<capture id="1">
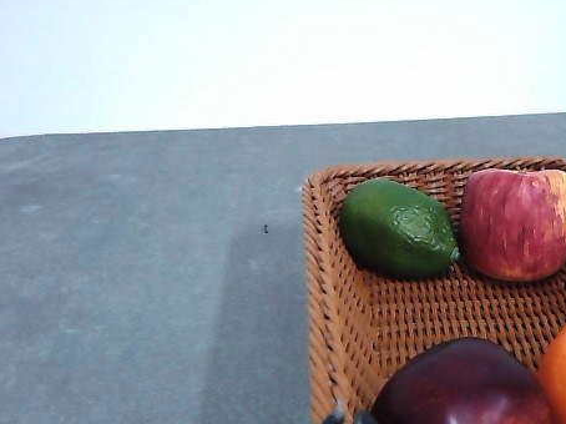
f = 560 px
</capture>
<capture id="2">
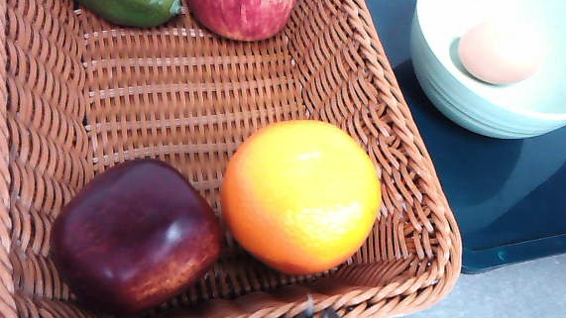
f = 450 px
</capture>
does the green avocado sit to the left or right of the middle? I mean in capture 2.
Left.
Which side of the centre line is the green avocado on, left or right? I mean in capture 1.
Right.
